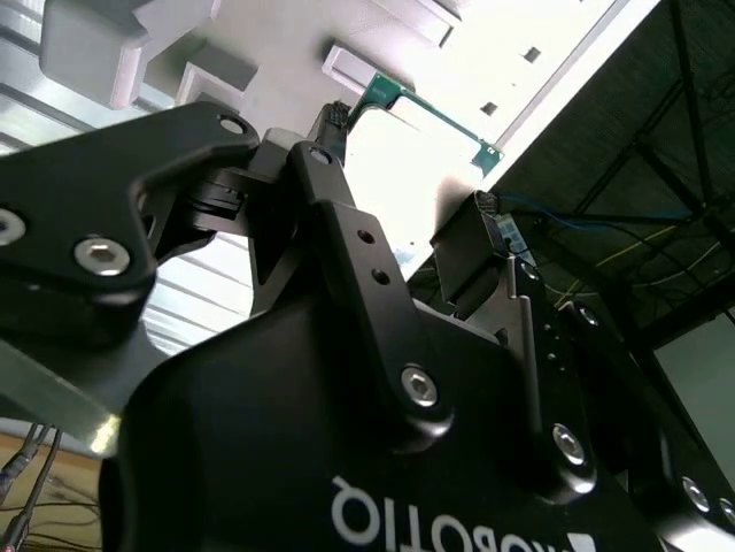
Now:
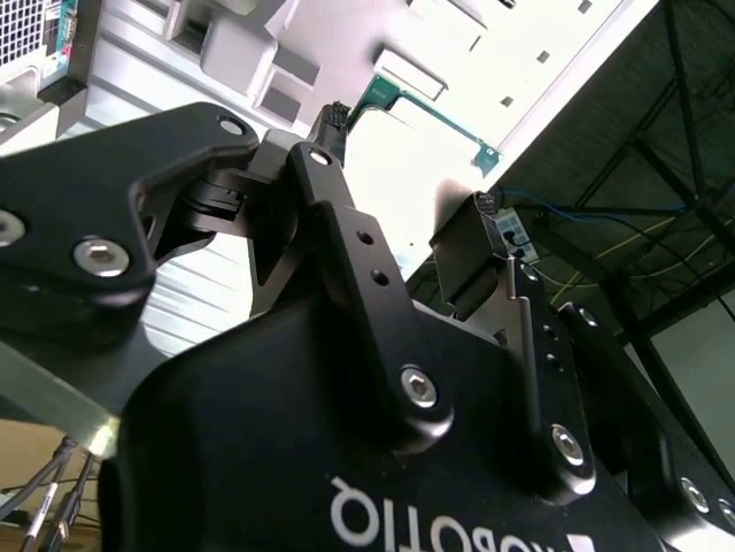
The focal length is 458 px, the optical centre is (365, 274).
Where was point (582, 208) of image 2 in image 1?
[582, 215]
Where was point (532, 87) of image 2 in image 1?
[520, 89]
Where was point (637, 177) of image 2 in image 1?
[640, 182]
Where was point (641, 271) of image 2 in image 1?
[643, 280]
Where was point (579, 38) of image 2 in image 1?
[575, 32]
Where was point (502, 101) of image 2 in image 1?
[483, 108]
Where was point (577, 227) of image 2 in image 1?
[576, 234]
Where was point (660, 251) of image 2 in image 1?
[663, 259]
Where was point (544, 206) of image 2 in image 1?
[542, 212]
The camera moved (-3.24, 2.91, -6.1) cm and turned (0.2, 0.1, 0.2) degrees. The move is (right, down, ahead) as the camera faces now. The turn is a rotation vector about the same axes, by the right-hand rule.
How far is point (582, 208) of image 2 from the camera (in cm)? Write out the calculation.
In image 1: (582, 215)
Lens distortion: small
Without the rotation = (582, 215) rotated by (-0.2, -0.1, -0.2) degrees = (581, 216)
Parallax in y = 216 - 208 = 8 px, too small to triangulate
Depth ≈ 125.6 cm
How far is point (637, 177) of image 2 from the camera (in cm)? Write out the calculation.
In image 1: (640, 182)
Lens distortion: small
Without the rotation = (640, 182) rotated by (-0.2, -0.1, -0.2) degrees = (638, 183)
Parallax in y = 183 - 177 = 6 px, too small to triangulate
Depth ≈ 125.6 cm
